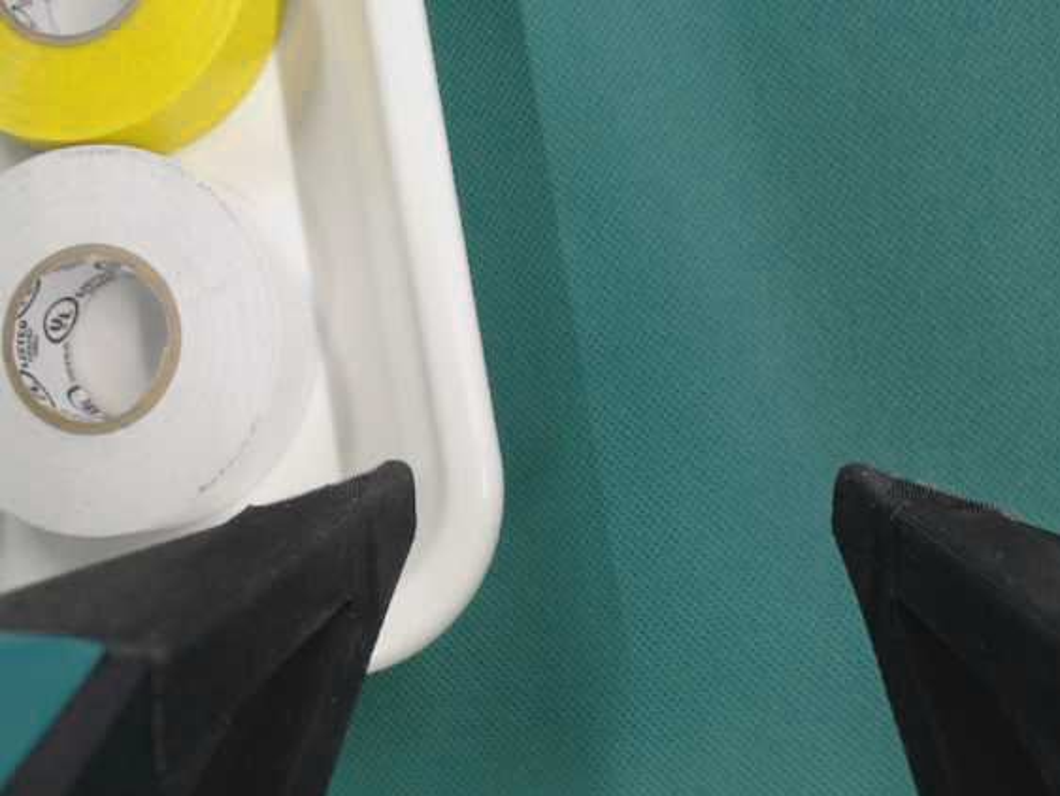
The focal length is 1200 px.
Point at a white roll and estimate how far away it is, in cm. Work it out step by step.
Location: (95, 217)
Opposite edges: (158, 157), (158, 529)
Apparent size = 529 - 157 = 372 px
Real size: about 7.0 cm
Distance = focal length * real size / apparent size = 1200 * 7.0 / 372 = 22.6 cm
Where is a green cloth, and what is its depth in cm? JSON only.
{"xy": [789, 240], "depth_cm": 22.9}
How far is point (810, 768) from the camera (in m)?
0.224
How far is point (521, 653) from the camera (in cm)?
23.3
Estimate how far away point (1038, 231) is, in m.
0.223
